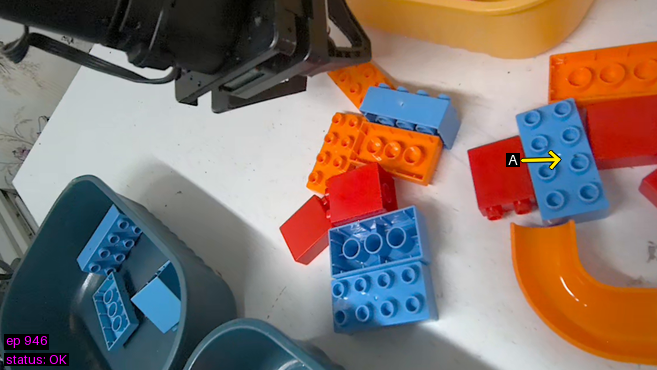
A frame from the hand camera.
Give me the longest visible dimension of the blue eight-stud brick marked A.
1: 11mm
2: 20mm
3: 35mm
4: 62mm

4

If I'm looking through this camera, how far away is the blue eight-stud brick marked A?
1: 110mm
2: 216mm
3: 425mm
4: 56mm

2

